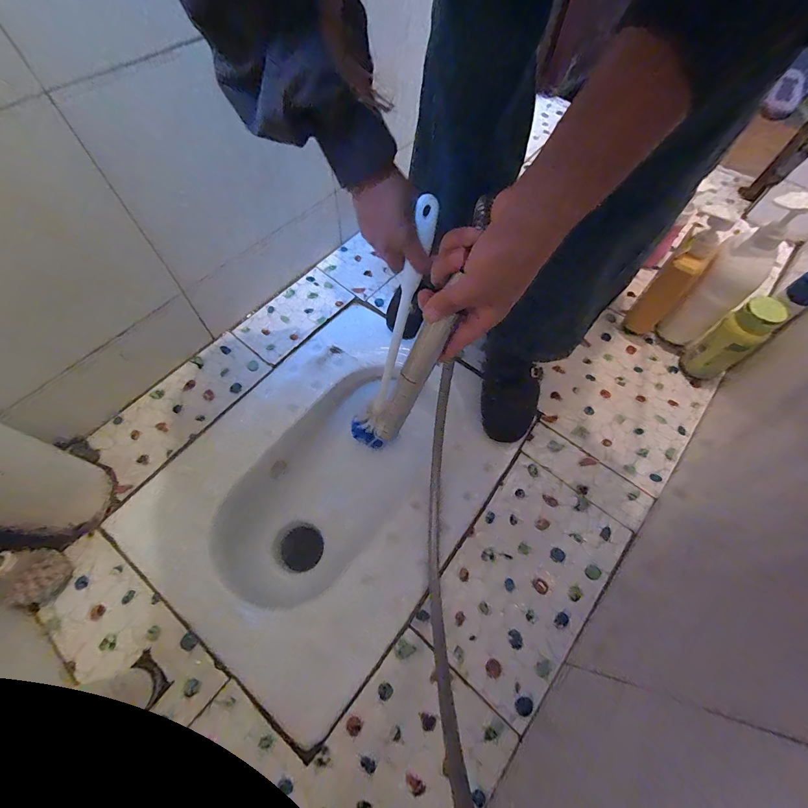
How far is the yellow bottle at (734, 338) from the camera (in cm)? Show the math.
Opposite edges: (685, 375), (781, 300)
Physical size ≈ 19.3 cm
Size in the image = √((781 - 685)² + (375 - 300)²) = 122 px
Focal length ≈ 370 px
Depth = focal length · physical size / size in the image = 370 · 19.3 / 122 = 58.5 cm
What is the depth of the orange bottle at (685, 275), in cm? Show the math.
Opposite edges: (733, 215), (633, 335)
Physical size ≈ 25.5 cm
Size in the image = √((733 - 633)² + (335 - 215)²) = 156 px
Depth = focal length · physical size / size in the image = 370 · 25.5 / 156 = 60.5 cm
